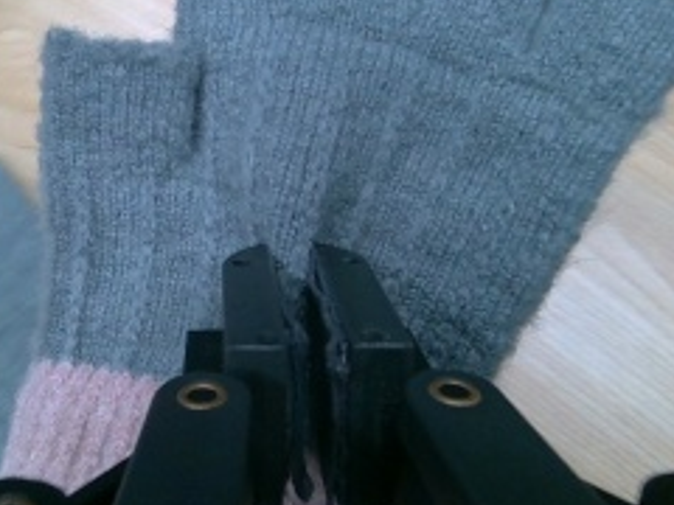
Which is nearer to the camera, would you say: the spot at pixel 9,113 or the spot at pixel 220,436?
Answer:
I'd say the spot at pixel 220,436.
I want to know how far the spot at pixel 29,267 is from the camera.
Answer:
Roughly 0.232 m.
If you measured straight from the spot at pixel 220,436 to the spot at pixel 9,113 with a ruler, what would you get?
Answer:
Roughly 0.244 m in a straight line.
